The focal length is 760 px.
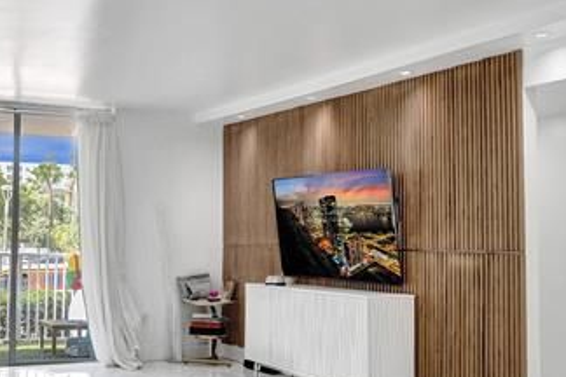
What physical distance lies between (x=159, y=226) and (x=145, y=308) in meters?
0.91

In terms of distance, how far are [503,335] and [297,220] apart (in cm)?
223

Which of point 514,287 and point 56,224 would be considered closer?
point 514,287

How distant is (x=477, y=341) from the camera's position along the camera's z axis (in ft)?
18.6

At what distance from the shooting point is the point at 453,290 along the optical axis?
5.88 meters

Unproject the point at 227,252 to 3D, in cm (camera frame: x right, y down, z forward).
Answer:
(-63, 72, 852)

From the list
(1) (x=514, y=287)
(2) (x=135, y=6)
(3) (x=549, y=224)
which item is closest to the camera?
(2) (x=135, y=6)

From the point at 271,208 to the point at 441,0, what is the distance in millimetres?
3415

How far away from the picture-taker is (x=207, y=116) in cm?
829

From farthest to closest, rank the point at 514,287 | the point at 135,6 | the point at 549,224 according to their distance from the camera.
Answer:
the point at 549,224
the point at 514,287
the point at 135,6

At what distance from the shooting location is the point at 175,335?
27.0 ft

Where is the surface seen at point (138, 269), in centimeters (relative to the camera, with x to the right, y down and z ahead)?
(-156, 88, 806)

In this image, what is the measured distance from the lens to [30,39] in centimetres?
521

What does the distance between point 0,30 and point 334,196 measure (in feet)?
10.3

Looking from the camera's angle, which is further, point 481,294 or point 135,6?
point 481,294

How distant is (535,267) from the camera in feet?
18.0

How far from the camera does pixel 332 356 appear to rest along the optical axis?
20.5 ft

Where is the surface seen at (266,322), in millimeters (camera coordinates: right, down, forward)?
(-170, 1256, 7141)

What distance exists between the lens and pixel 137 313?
7.85 metres

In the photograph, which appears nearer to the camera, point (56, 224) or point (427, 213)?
point (427, 213)

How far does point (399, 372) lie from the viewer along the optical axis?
6.04 m

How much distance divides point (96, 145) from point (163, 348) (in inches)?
92.0

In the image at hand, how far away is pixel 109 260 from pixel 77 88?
187cm
